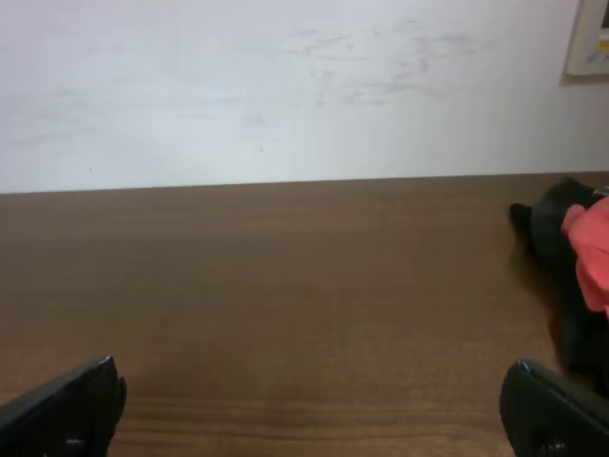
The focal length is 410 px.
Prompt: Report the depth value at point column 378, row 250. (in centimeters) Format: JSON
Response: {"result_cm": 45.7}

Prompt: For this image, determine the depth of point column 183, row 234. (in centimeters) Format: JSON
Response: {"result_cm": 51.2}

Prompt: Camera-to-point column 86, row 99 range? (in centimeters) Format: JSON
Response: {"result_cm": 57.9}

